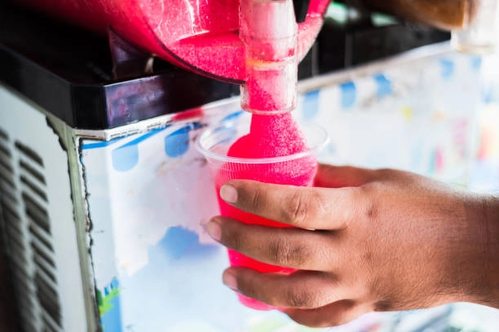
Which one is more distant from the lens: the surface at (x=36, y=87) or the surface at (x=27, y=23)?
the surface at (x=27, y=23)
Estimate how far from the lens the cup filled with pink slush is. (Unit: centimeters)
52.1 centimeters
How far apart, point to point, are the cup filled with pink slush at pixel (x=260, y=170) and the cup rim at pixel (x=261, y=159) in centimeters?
1.2 centimeters
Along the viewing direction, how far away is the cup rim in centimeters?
51.1 centimeters
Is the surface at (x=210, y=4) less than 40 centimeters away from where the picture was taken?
no
